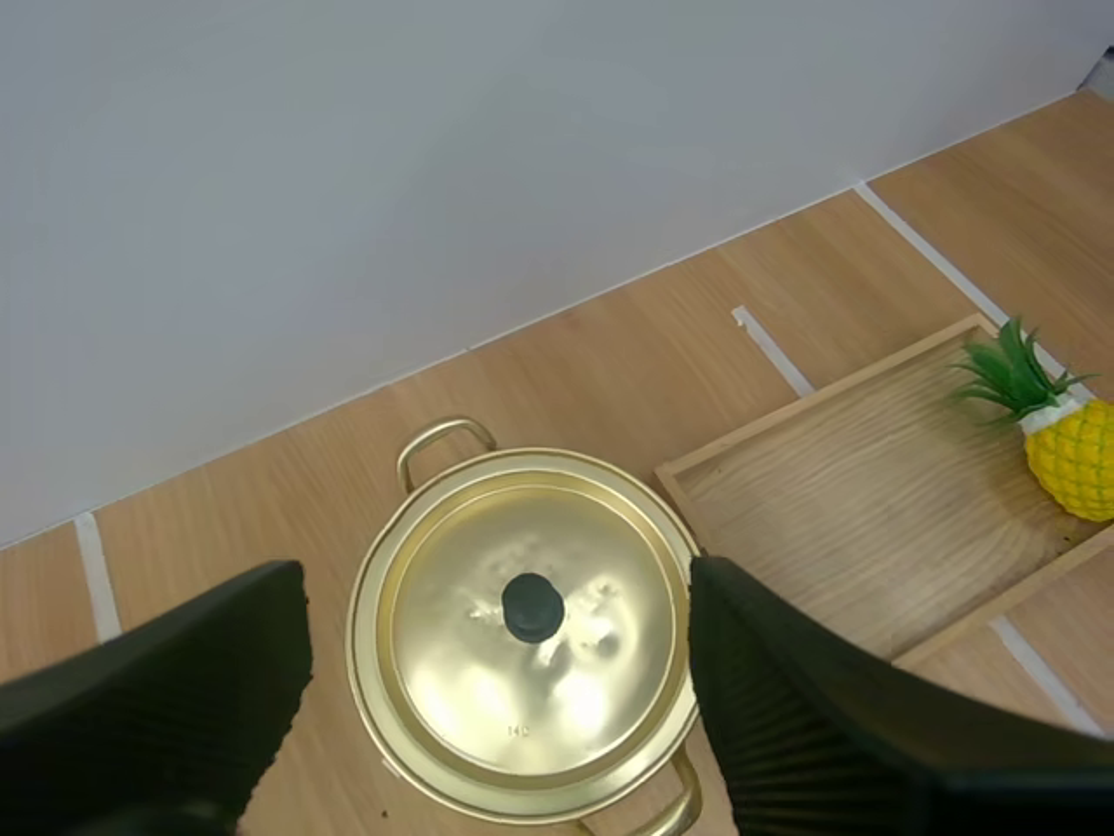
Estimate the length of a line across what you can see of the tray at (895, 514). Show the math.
Physical span ≈ 15.9 cm
Edges: (820, 393), (961, 635)
Span in the image = sqrt((961 - 820)^2 + (635 - 393)^2) = 280 px
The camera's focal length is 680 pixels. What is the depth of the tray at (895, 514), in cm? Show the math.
Depth = focal length * physical span / span in the image = 680 * 15.9 / 280 = 38.6 cm
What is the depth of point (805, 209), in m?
0.548
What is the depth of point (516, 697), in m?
0.298
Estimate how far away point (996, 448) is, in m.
0.429
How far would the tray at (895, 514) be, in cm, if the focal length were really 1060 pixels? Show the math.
Depth = focal length * physical span / span in the image = 1060 * 15.9 / 280 = 60.2 cm
